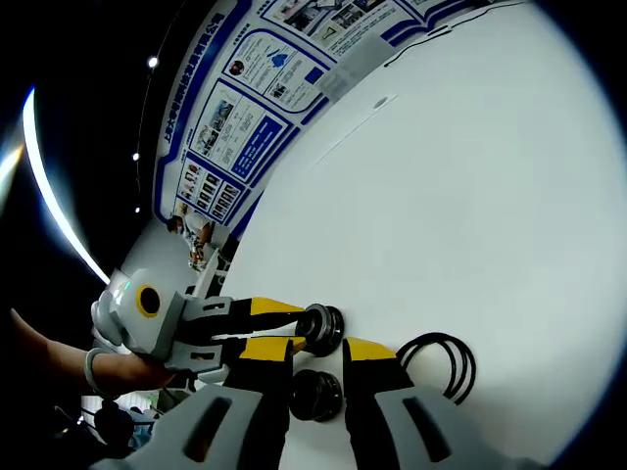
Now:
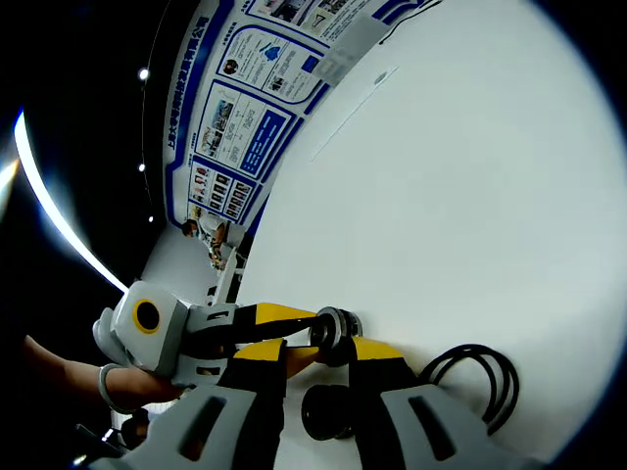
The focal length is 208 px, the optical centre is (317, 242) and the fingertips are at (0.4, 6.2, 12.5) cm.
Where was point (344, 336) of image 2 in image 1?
[329, 329]
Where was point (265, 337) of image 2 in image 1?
[257, 327]
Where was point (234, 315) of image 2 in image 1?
[230, 307]
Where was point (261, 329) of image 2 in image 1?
[255, 319]
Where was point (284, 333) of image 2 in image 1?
[276, 324]
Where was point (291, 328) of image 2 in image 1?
[282, 320]
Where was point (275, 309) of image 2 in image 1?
[268, 303]
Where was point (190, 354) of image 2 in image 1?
[185, 341]
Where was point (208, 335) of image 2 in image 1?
[203, 324]
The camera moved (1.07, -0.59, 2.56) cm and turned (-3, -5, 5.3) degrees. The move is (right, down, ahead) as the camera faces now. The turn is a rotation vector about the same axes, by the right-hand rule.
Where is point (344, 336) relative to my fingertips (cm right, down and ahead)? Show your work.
Same point in image 1: (329, 329)
Lens distortion: too large to triangulate
Estimated depth ≈ 12.0 cm
Right of the camera ≈ 1.7 cm
Down from the camera ≈ 5.9 cm
From the fingertips = (right, down, depth) - fingertips = (1.7, 5.9, 12.0) - (0.4, 6.2, 12.5) = (1.3, -0.3, -0.5) cm
Between the fingers? yes
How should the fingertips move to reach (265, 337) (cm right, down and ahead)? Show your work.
Same point in image 1: (257, 327)
Lens distortion: small
Corrected for the turn = (257, 327) rotated by (3, 5, -5.3) degrees = (284, 317)
Disparity in y = 317 - 337 = -20 px
Pixels from centre = 317 - 242 = 75 px
Depth = (focal length × move down - pixels from centre × move ahead) / disparity = (208 × (-0.59) - 75 × 2.56) / (-20) = (-122.72 - 192) / (-20) = -314.72 / (-20) = 15.7 cm
Right of the camera ≈ -4.4 cm
Down from the camera ≈ 7.9 cm
From the fingertips = (right, down, depth) - fingertips = (-4.4, 7.9, 15.7) - (0.4, 6.2, 12.5) = (-4.8, 1.7, 3.2) cm
Between the fingers? no
